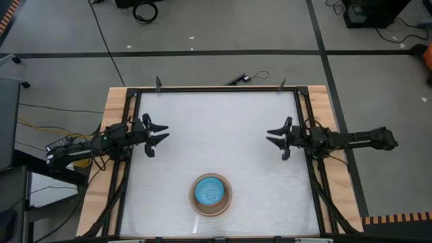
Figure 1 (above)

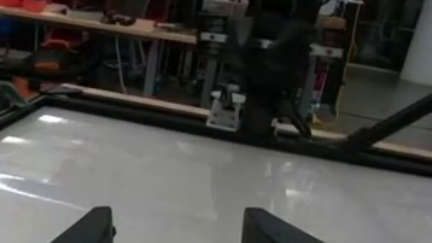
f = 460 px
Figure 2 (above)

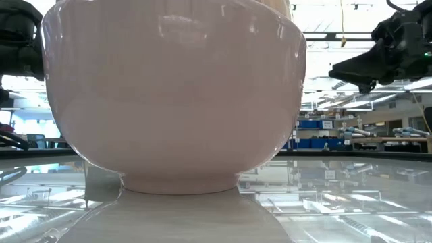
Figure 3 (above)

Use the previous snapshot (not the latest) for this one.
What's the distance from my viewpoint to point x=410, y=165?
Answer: 28.0in
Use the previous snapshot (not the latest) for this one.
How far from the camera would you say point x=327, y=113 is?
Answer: 133.0in
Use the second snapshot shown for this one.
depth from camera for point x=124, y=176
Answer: 21.6in
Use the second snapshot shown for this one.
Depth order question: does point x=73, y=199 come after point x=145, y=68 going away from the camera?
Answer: No
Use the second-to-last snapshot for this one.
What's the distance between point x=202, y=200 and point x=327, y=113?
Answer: 116.5in
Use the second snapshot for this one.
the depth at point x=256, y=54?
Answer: 22.7in
